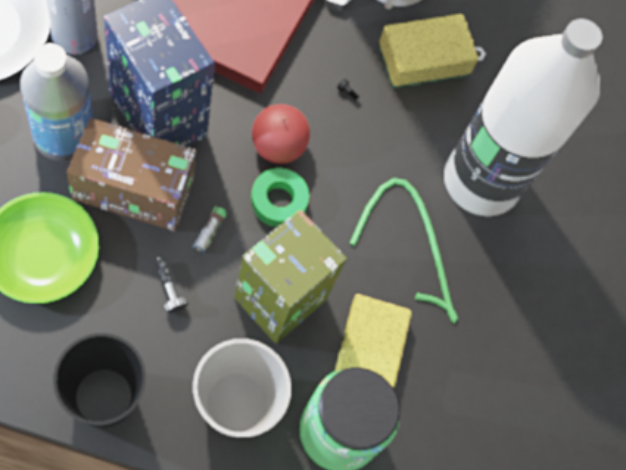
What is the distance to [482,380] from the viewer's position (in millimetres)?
1121

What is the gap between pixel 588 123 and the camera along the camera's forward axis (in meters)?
1.25

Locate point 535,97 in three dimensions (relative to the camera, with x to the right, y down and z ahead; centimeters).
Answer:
(20.0, -12.4, 96.4)

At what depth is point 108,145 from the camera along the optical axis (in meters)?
1.08

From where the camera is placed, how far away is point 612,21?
1304mm

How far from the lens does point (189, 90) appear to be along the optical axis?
1047 millimetres

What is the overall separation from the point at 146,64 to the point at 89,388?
329 mm

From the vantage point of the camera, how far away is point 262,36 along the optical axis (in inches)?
47.36

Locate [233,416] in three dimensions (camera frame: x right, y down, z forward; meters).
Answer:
(-0.080, 0.181, 1.068)

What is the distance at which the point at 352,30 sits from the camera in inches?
49.30

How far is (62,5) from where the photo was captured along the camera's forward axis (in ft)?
3.58

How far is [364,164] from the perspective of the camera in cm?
119.1

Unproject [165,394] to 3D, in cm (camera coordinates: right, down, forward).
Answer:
(-14.9, 16.0, 107.0)
